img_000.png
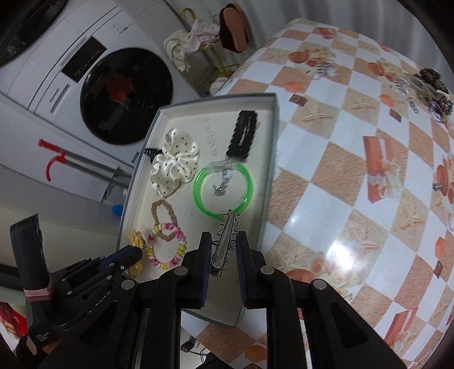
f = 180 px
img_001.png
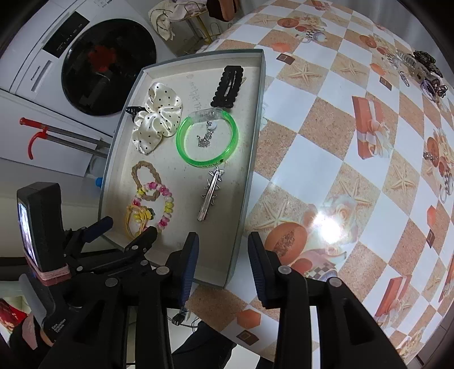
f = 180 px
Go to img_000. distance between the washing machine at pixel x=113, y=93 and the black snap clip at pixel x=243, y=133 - 71 cm.
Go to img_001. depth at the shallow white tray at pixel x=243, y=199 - 16 cm.
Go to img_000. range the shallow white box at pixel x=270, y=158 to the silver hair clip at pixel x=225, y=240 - 11 cm.
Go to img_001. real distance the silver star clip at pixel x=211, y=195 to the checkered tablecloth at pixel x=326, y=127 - 16 cm.
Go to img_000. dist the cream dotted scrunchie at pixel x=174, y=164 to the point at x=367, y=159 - 26 cm.
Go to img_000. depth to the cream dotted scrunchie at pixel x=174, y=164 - 22 cm.
